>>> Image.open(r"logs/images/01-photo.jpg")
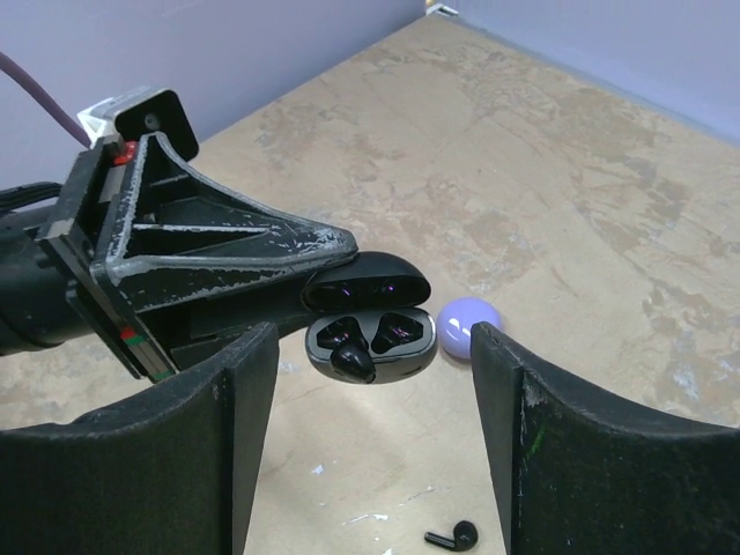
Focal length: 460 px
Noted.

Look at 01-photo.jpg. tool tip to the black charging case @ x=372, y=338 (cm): 1.6
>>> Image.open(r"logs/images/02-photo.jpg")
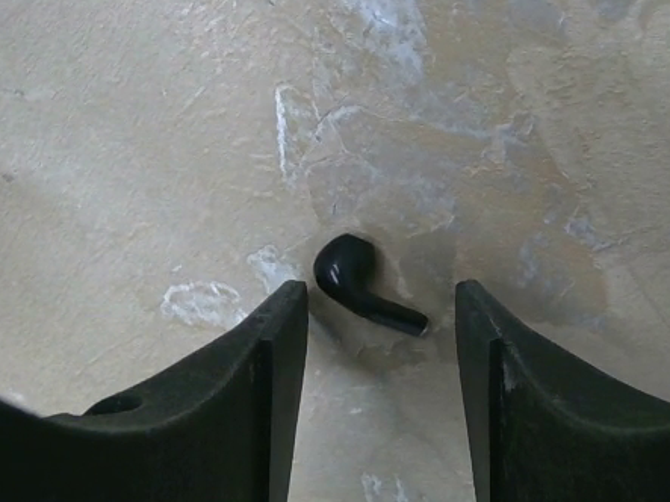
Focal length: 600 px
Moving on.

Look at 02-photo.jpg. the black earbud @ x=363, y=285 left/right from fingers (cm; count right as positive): -0.4
